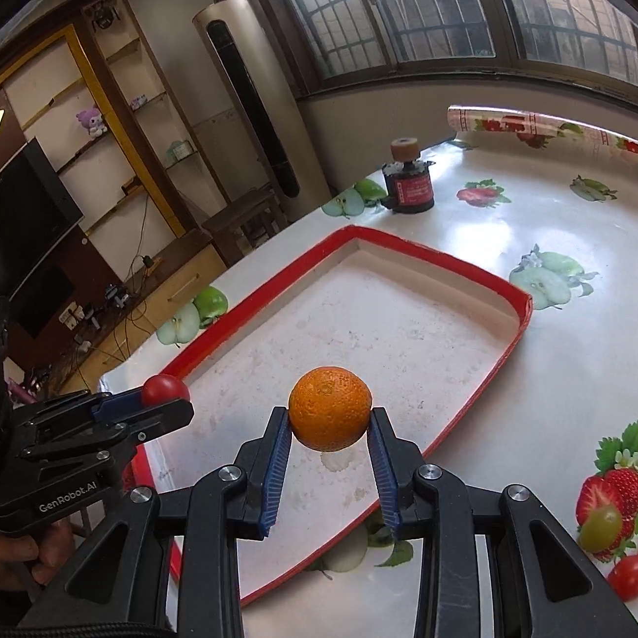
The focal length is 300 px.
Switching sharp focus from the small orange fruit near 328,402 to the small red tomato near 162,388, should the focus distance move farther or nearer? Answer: Farther
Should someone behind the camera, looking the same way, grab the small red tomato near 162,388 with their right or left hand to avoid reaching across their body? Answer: Left
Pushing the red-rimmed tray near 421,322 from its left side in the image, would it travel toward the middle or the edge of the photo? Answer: The edge
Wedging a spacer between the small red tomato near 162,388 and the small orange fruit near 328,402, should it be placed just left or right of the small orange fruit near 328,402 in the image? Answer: Left
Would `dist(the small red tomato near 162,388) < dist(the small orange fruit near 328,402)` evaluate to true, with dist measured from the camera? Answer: No
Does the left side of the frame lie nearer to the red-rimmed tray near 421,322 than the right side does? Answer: No
